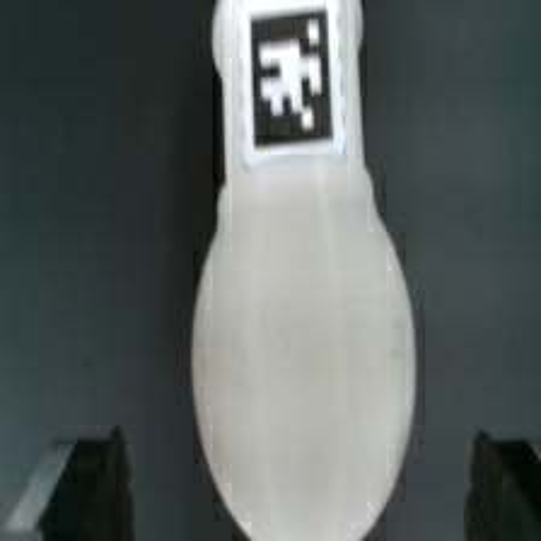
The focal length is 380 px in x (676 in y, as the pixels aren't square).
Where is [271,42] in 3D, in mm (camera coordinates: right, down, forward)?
(-1, -31, 95)

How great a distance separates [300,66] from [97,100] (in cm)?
7.9

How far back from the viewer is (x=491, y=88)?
0.471 feet

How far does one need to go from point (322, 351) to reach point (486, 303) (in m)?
0.088

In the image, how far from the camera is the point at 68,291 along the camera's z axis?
0.434 ft

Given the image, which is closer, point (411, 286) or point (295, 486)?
point (295, 486)

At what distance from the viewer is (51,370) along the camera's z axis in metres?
0.131

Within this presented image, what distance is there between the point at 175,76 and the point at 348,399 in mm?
91

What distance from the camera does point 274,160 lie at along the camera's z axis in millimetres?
93

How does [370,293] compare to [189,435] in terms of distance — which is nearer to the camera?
[370,293]

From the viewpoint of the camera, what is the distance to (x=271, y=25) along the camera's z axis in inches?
3.77

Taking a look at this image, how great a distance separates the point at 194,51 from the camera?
0.136 metres

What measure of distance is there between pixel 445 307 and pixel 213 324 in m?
0.092

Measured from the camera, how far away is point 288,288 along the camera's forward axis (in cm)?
8.7

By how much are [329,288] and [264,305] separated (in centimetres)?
1.5

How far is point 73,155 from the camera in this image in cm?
13.3

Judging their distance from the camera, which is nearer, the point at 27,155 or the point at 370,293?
the point at 370,293

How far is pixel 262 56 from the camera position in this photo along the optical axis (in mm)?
95

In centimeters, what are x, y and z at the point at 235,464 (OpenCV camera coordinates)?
(-0.9, 2.6, 8.9)

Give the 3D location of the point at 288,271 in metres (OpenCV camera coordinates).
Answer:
(0.003, 0.001, 0.087)
